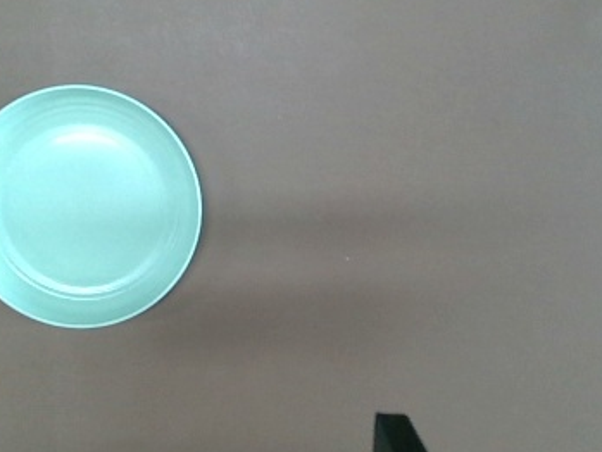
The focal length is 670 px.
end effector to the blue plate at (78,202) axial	0.396m
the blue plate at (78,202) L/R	Left
